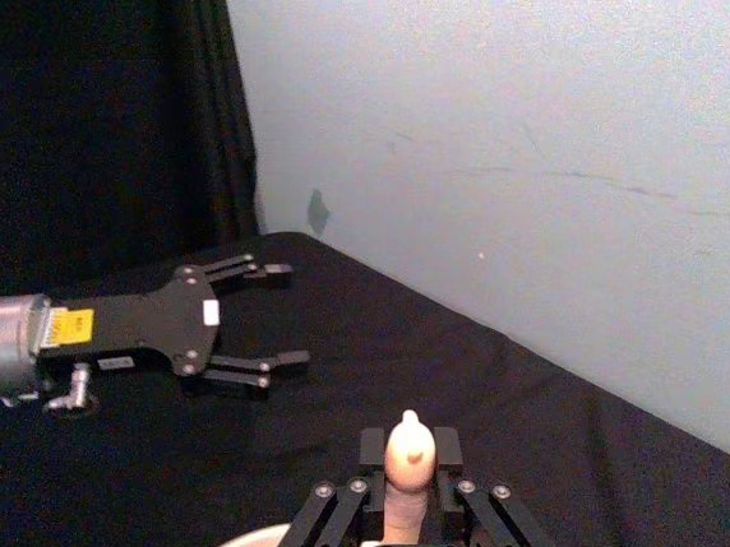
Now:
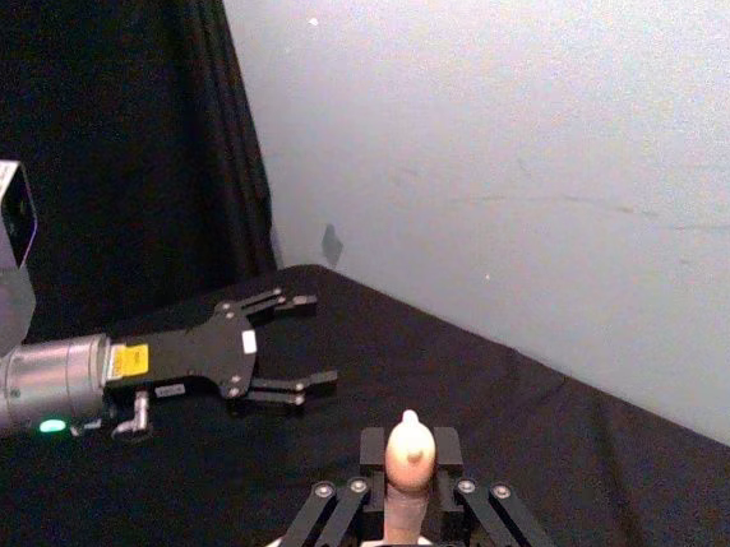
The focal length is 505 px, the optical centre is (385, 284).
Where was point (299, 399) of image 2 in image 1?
[263, 381]
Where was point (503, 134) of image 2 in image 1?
[509, 100]
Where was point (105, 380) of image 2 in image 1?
[38, 348]
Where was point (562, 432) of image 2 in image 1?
[551, 428]
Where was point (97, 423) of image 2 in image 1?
[34, 395]
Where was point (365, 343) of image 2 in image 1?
[347, 320]
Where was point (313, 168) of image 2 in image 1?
[301, 130]
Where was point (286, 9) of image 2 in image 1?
out of view
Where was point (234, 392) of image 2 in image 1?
[189, 369]
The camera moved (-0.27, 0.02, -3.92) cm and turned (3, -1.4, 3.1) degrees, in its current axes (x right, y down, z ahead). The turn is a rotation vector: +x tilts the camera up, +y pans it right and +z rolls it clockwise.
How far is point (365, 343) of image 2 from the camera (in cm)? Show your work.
In image 1: (347, 320)
Lens distortion: small
Corrected for the turn = (347, 320) rotated by (-3, 1.4, -3.1) degrees = (362, 348)
Shift in y = 348 − 343 = 5 px, too small to triangulate
Depth by eye ≈ 60.8 cm
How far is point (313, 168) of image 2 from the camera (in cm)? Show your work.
In image 1: (301, 130)
Lens distortion: small
Corrected for the turn = (301, 130) rotated by (-3, 1.4, -3.1) degrees = (307, 163)
Shift in x = 307 − 313 = -6 px, too small to triangulate
Depth by eye ≈ 78.9 cm
